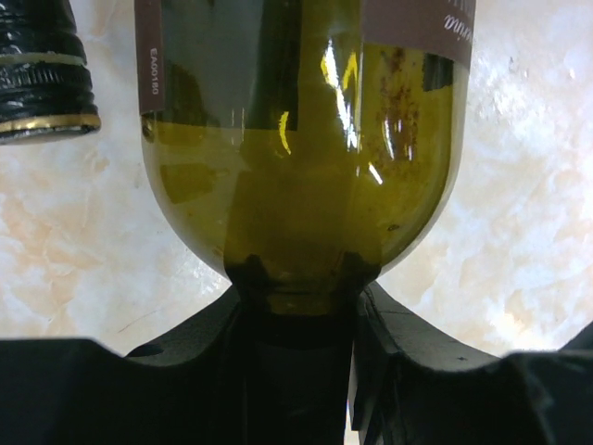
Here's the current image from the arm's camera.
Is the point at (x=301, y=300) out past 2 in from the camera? Yes.
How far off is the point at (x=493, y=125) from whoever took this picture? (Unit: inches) 6.4 in.
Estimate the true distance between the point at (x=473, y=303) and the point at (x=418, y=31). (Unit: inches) 5.8 in.
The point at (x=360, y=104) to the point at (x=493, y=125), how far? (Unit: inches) 4.6 in.
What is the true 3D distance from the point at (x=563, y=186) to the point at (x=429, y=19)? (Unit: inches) 5.4 in.
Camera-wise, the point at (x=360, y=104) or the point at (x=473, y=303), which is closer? The point at (x=360, y=104).
